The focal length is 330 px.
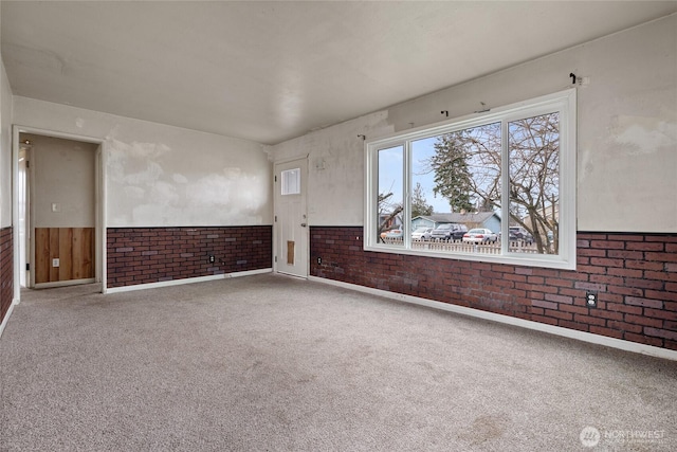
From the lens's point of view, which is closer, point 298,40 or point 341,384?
point 341,384

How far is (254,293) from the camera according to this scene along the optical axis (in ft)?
15.2

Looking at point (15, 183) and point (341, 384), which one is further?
point (15, 183)

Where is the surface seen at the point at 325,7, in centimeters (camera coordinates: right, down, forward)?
(-9, -153, 233)

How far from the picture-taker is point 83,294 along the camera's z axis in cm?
457

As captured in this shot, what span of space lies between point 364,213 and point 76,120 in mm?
4057

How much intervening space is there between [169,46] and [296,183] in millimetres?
3383

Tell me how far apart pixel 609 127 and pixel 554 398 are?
218 centimetres

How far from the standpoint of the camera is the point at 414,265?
413cm

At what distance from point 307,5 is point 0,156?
10.9 feet

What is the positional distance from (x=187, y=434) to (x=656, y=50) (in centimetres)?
399

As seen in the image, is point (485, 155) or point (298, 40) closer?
point (298, 40)

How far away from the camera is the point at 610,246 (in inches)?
106

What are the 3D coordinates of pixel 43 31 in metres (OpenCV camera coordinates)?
(-2.33, -1.54, 2.63)

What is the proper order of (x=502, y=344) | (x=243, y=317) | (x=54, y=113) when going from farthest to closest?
(x=54, y=113)
(x=243, y=317)
(x=502, y=344)

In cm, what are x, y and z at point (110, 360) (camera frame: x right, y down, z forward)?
(-166, 98, 242)

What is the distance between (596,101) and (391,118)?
7.20 ft

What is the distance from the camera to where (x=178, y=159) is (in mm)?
5336

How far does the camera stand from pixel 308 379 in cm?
213

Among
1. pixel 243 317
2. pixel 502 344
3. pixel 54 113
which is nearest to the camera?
pixel 502 344

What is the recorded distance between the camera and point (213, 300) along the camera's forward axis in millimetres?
4262

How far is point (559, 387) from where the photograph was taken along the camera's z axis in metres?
2.04

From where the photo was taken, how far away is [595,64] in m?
2.78
